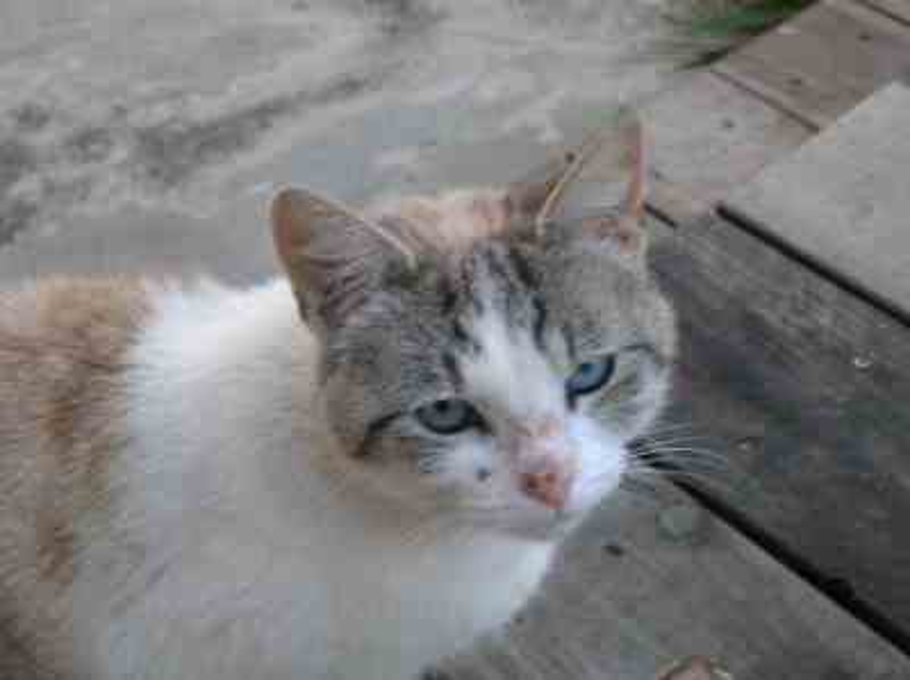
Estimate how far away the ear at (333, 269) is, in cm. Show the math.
Endpoints: (280, 191), (367, 298)
Physical span: about 4.3 cm
Span in pixels = sqrt((367 - 280)^2 + (298 - 191)^2) = 138 px
Focal length: about 1840 px
Depth = focal length * physical span / span in pixels = 1840 * 4.3 / 138 = 57.3 cm
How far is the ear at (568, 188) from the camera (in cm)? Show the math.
Endpoints: (509, 191), (647, 191)
Physical span: about 4.3 cm
Span in pixels = 647 - 509 = 138 px
Depth = focal length * physical span / span in pixels = 1840 * 4.3 / 138 = 57.3 cm
